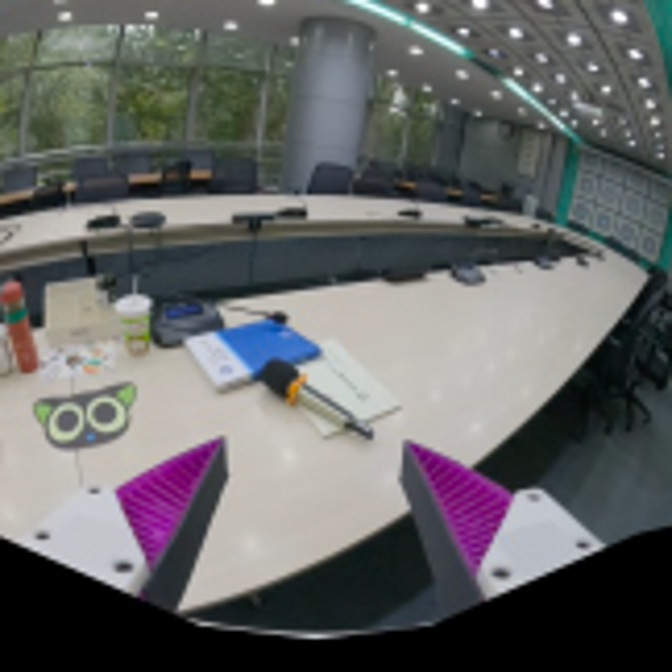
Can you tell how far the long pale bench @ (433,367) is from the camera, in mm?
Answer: Around 991 mm
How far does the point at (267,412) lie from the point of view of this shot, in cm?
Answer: Around 73.5 cm
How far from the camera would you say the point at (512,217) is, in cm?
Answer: Around 461.6 cm
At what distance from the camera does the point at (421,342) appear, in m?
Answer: Around 1.104 m
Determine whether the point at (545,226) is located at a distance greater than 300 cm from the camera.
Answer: Yes
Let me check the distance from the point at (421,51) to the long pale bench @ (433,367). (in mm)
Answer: Around 5414 mm
